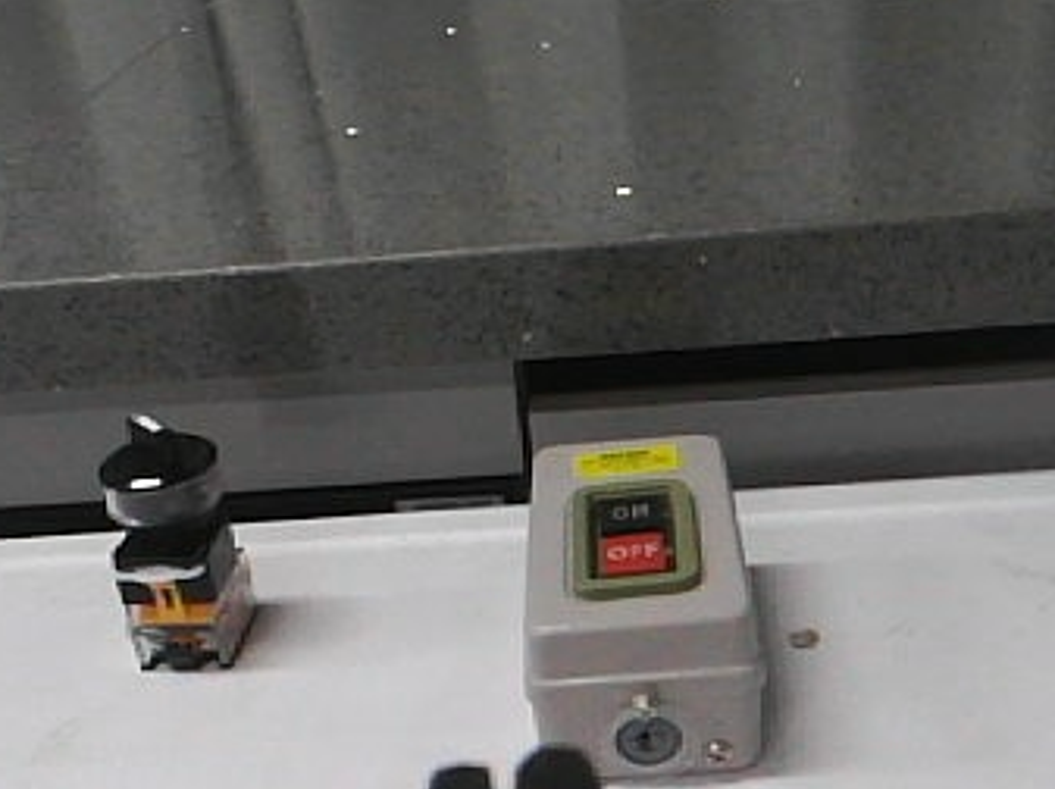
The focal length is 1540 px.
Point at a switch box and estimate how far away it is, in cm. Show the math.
Location: (643, 618)
Endpoints: (527, 617), (752, 599)
Size in pixels = √((752 - 527)² + (617 - 599)²) = 226 px
Actual size ≈ 5.5 cm
Depth = focal length · actual size / size in pixels = 1540 · 5.5 / 226 = 37.5 cm
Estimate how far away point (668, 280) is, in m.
0.485
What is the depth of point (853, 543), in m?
0.488
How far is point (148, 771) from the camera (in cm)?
42.3
